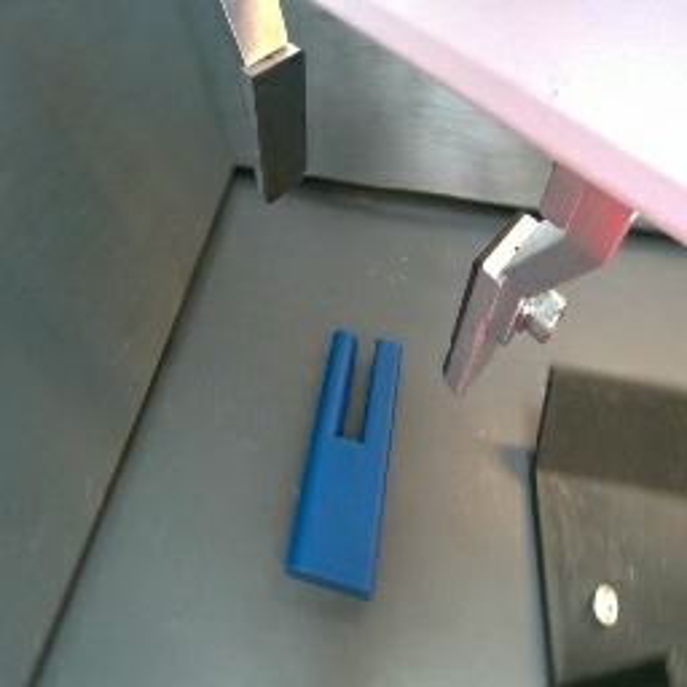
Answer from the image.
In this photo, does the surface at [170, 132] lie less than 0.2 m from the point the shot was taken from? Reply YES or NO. NO
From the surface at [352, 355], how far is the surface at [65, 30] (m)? 0.208 m
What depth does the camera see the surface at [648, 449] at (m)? 0.200 m
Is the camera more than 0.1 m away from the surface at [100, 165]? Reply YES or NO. YES
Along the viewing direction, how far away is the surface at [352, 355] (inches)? 9.2 in
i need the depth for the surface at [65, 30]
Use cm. 23.0 cm
